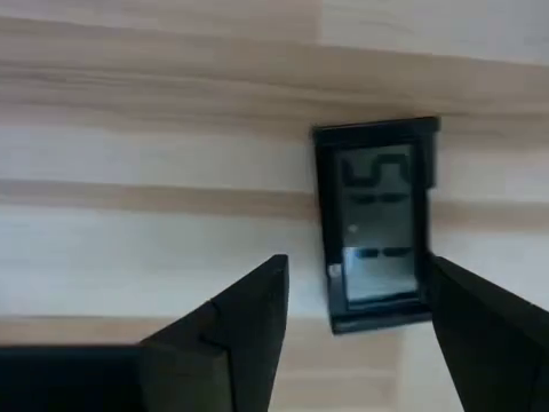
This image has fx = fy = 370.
How far is the black digital clock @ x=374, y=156 from the end effector fingertips? Answer in cm. Just the number.
=> 3.4
